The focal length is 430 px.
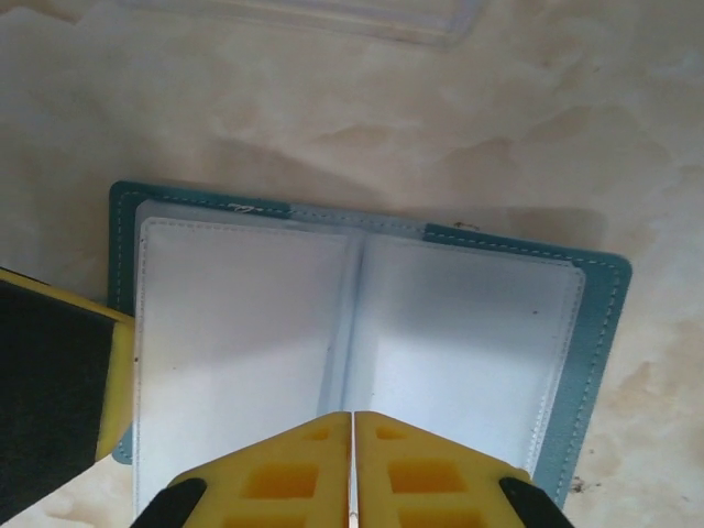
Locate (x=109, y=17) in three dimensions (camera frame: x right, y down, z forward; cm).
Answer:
(-7.2, -7.5, 12.7)

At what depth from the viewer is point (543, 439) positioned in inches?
5.36

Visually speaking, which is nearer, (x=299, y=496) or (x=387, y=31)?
(x=299, y=496)

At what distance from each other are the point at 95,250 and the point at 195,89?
0.208 feet

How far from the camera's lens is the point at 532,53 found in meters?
0.123

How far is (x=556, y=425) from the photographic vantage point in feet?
0.447

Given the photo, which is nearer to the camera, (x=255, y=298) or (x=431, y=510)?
(x=431, y=510)

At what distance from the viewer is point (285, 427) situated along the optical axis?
0.477 feet

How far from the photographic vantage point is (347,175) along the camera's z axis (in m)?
0.134

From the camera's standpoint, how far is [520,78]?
12.5 centimetres

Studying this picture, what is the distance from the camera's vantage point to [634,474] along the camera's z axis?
15.4cm

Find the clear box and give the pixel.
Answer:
(330,19)

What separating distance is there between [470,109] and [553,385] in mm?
87

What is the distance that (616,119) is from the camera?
0.126 m

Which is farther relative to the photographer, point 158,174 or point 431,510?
point 158,174

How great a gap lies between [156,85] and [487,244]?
4.44 inches

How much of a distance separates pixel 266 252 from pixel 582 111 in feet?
0.338

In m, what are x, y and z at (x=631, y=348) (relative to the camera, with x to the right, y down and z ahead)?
(0.093, 0.026, 0.143)
